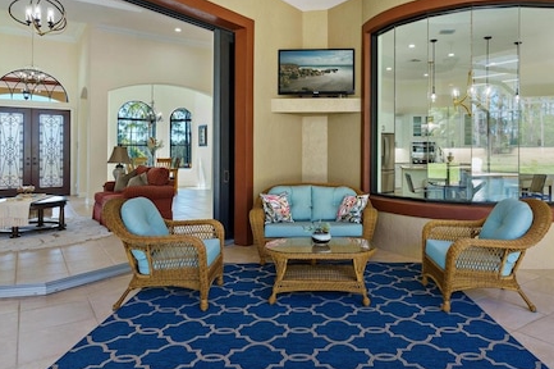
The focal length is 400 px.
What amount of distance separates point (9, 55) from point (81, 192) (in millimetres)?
3938

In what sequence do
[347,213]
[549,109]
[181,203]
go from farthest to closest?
[181,203]
[549,109]
[347,213]

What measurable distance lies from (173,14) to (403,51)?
3.42 m

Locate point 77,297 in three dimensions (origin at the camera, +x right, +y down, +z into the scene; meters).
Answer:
(-1.80, 1.02, 3.88)

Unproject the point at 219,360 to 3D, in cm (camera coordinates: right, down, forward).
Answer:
(-35, 111, 264)

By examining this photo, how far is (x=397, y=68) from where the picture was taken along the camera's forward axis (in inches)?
239

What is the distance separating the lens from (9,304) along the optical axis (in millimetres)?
3761

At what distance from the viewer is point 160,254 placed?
3556 mm

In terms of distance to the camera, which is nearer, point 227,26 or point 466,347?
point 466,347

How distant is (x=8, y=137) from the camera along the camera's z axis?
37.1 ft

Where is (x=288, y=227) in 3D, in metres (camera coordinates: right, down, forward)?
(0.15, 0.49, 4.70)

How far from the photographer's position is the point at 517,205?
3.43 m

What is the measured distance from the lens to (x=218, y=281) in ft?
13.6

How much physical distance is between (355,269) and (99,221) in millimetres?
5463

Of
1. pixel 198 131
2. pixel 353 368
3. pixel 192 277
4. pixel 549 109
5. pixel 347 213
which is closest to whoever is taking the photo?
pixel 353 368

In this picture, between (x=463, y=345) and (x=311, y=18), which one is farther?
(x=311, y=18)

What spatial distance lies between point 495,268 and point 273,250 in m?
1.94

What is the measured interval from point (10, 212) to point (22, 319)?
3.34 m

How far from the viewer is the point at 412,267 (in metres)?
4.54

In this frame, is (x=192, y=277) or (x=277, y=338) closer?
(x=277, y=338)

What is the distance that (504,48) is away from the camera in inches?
257

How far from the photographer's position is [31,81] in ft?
37.6

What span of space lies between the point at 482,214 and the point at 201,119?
40.2 feet
